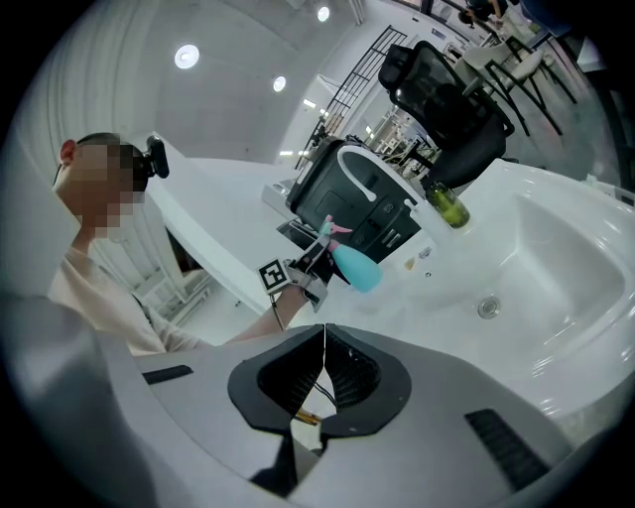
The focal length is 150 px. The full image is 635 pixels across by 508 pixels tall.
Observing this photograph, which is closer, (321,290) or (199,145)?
(321,290)

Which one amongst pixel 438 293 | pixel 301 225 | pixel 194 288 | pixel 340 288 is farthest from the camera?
pixel 194 288

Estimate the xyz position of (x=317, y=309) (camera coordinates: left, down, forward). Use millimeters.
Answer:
(17, 125, 319)

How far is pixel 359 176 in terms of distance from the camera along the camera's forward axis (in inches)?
27.76

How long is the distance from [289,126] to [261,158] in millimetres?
1686

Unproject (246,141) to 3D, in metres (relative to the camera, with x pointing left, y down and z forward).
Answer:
(2.501, -3.552, 3.841)

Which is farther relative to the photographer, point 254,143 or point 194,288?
point 254,143

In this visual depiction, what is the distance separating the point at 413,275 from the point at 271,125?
243.91 inches

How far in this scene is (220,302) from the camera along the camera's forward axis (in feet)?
10.275

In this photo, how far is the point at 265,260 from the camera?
1.726ft

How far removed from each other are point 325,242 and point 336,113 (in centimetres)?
623.8

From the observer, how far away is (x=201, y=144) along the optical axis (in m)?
2.654

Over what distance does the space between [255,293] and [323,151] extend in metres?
0.718

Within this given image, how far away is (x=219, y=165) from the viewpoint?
2.169 metres

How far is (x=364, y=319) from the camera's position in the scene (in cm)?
41.1

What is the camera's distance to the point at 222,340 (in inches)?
104.62

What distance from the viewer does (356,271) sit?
13.47 inches
